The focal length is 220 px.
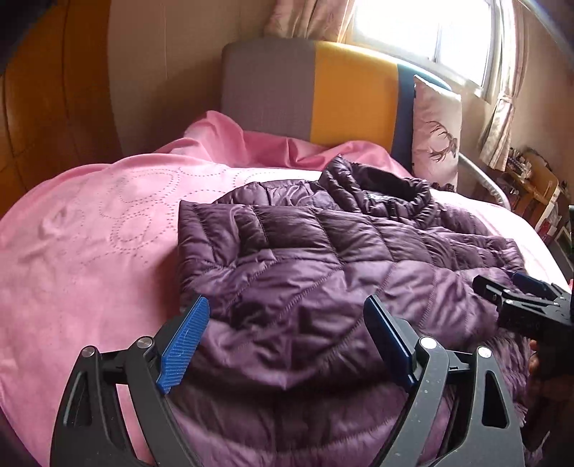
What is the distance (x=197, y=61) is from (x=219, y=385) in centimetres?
127.9

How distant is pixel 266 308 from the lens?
136mm

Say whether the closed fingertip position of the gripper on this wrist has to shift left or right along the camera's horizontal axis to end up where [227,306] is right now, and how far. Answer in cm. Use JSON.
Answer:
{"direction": "left", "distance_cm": 4.0}

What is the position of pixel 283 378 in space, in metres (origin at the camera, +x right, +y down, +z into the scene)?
(-0.002, 0.082, 0.111)

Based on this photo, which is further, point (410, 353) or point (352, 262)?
point (352, 262)

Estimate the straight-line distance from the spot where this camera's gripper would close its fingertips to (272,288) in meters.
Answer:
0.018

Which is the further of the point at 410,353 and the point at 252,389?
the point at 252,389

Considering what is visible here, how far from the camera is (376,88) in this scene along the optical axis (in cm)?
71.9

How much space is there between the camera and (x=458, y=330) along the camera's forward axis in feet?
0.410

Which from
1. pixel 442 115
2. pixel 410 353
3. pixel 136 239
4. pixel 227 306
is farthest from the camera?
pixel 442 115

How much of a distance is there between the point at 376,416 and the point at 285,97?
935 millimetres

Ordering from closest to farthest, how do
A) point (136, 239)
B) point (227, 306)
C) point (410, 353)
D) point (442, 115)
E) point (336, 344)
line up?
point (410, 353), point (336, 344), point (227, 306), point (136, 239), point (442, 115)

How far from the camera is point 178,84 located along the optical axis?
2.811ft

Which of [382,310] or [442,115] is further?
[442,115]

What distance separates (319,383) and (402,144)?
3.305 feet

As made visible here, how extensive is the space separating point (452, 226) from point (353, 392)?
0.272m

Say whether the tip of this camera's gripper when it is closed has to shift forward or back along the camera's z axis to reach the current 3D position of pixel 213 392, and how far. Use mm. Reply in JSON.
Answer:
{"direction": "back", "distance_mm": 21}

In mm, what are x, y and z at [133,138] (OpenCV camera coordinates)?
(-947, -622, 1012)

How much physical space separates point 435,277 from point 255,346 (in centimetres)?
15.4

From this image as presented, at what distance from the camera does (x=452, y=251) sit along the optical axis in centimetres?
20.0

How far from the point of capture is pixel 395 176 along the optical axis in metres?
0.307

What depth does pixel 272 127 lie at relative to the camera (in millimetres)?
807

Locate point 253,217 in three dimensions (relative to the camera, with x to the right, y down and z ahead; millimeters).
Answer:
(-30, -20, 198)

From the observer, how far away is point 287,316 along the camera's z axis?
0.432ft

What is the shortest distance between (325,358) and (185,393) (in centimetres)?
9.4

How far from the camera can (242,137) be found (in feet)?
2.515

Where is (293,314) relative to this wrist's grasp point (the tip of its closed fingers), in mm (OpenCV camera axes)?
(4, 13, 2)
